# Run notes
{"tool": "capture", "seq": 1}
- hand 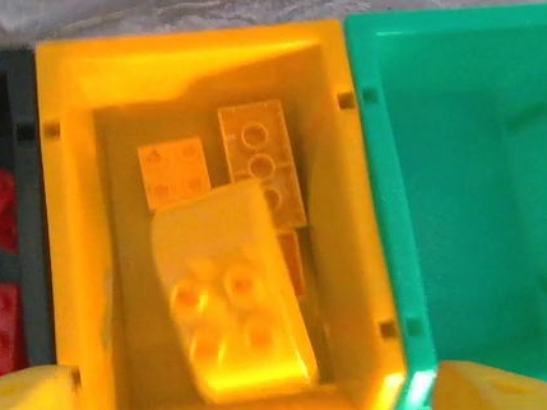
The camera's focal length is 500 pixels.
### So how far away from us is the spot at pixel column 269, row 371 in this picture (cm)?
About 18.4 cm.

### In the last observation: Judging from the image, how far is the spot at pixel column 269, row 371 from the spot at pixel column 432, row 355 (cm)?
Around 6.0 cm, point to point.

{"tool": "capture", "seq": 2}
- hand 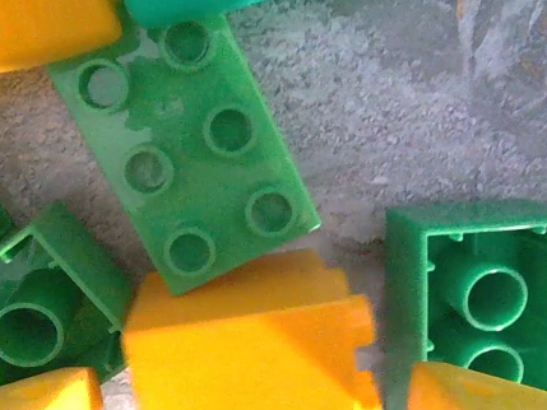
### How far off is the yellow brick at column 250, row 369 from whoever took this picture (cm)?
Estimated at 8.5 cm.

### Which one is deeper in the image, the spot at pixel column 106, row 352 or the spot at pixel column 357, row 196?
The more distant is the spot at pixel column 357, row 196.

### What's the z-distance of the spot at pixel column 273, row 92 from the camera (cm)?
That's 10.7 cm.

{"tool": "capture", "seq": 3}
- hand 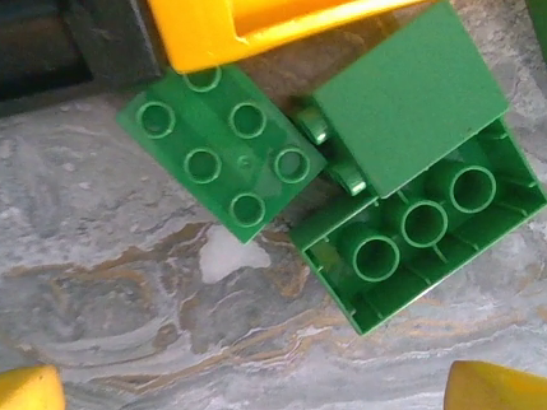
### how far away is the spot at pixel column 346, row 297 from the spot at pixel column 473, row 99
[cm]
6.3 cm or so.

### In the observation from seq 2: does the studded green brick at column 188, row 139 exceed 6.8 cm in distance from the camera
Yes.

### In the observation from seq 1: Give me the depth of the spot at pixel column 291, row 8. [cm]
Roughly 28.4 cm from the viewpoint.

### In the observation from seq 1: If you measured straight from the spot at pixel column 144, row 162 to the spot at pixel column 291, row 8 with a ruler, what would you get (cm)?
The distance is about 12.5 cm.

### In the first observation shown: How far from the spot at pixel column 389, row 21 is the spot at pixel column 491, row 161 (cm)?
Estimated: 12.0 cm.

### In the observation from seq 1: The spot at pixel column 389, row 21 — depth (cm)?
Its depth is about 20.4 cm.

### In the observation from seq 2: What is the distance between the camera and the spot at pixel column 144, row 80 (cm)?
Its depth is about 8.3 cm.

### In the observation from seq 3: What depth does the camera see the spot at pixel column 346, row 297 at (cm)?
About 14.6 cm.

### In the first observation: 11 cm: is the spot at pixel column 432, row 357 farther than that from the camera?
Yes.

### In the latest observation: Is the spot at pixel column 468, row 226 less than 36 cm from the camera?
Yes.

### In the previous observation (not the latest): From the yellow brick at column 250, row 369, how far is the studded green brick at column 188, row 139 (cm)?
Approximately 4.1 cm.

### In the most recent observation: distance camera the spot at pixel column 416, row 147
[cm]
Estimated at 12.3 cm.

